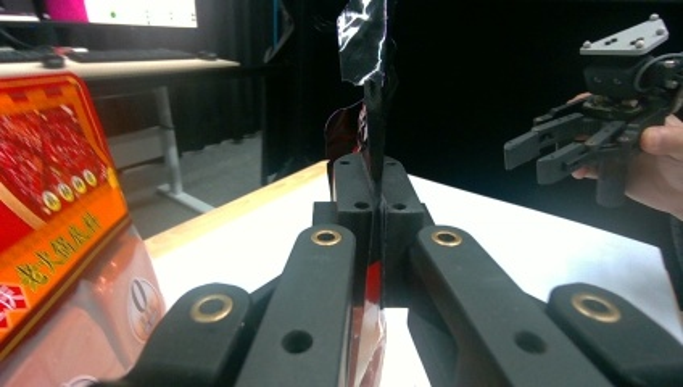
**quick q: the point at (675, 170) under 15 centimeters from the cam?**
Nope

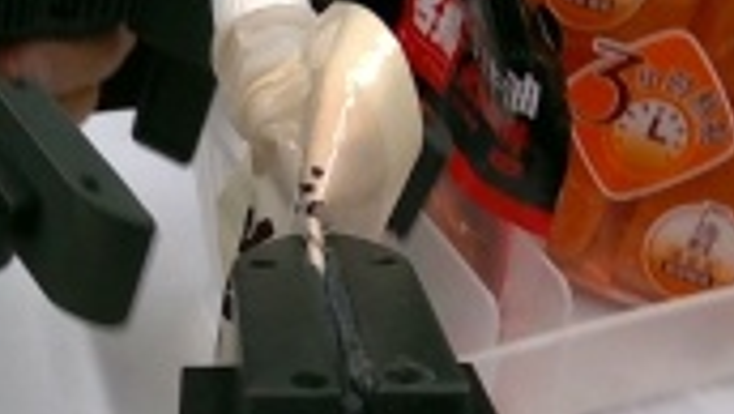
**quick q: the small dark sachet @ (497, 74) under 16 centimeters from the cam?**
Nope

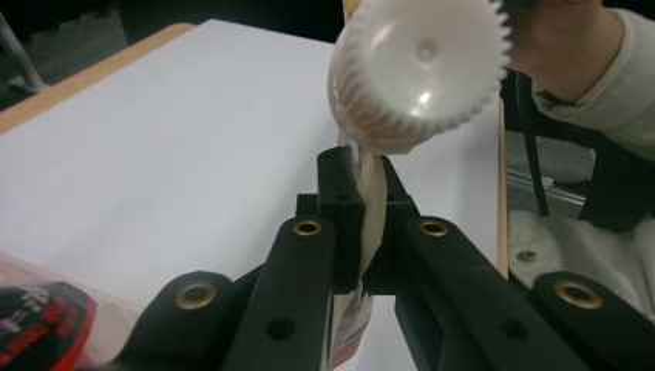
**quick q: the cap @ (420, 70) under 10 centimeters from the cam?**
Yep

